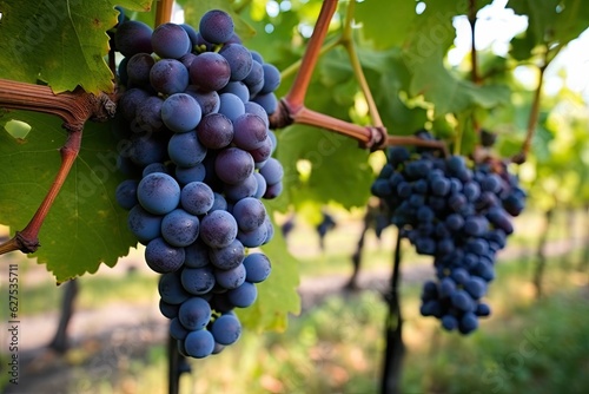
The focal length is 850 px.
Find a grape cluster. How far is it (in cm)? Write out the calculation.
Location: (197, 170)
Edge pixels: (187, 26), (213, 352)
Size in pixels = √((213 - 187)² + (352 - 26)²) = 327 px
Actual size ≈ 12.3 cm
Distance = focal length · actual size / size in pixels = 850 · 12.3 / 327 = 32.0 cm
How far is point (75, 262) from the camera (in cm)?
37.1
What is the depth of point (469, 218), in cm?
47.3
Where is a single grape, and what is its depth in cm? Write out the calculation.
Location: (158, 194)
Edge pixels: (138, 185), (179, 202)
Size in pixels = √((179 - 138)² + (202 - 185)²) = 44 px
Actual size ≈ 1.6 cm
Distance = focal length · actual size / size in pixels = 850 · 1.6 / 44 = 30.9 cm
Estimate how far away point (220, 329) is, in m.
0.34
